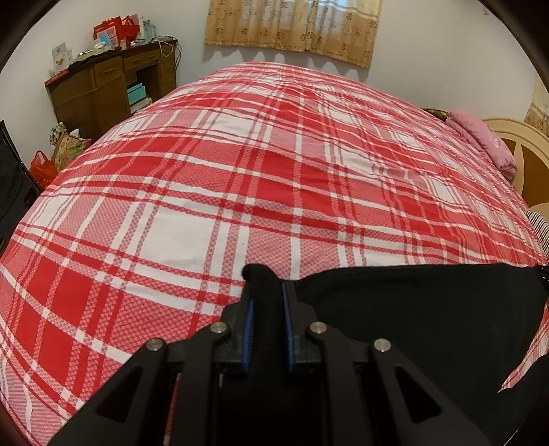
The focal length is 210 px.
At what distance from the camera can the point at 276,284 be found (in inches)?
4.35

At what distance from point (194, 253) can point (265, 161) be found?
115mm

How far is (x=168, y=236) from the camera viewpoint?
121 millimetres

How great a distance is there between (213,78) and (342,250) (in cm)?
55.6

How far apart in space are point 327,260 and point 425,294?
8.6cm

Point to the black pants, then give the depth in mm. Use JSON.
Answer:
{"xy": [411, 308], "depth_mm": 114}

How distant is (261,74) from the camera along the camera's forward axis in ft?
1.803

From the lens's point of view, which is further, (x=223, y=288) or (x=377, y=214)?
(x=377, y=214)

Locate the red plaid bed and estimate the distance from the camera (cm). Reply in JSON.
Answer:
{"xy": [212, 192], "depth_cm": 15.1}

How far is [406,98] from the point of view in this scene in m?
1.472

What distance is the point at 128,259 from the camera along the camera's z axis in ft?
0.345

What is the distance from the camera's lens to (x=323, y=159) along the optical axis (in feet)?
0.718

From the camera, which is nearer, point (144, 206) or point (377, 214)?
point (144, 206)

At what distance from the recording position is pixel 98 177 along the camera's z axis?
144mm

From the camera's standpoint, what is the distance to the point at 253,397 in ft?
0.231

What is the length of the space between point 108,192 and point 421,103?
257.6 centimetres

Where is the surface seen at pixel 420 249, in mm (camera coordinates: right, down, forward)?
(146, 15, 163)

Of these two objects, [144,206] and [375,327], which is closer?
[375,327]

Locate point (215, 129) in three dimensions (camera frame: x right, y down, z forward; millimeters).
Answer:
(-58, -117, 208)
